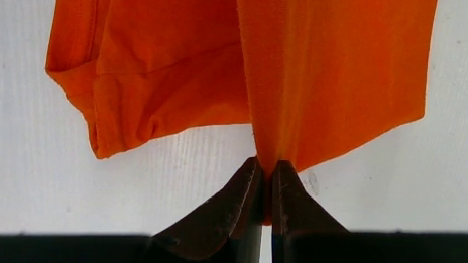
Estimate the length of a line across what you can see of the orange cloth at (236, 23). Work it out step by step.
Actual size ≈ 24.2 cm
Edges: (53, 23), (432, 23)
Apparent size = 432 − 53 = 379 px
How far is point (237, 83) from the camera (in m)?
0.250
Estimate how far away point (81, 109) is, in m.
0.248
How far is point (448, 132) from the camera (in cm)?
30.3
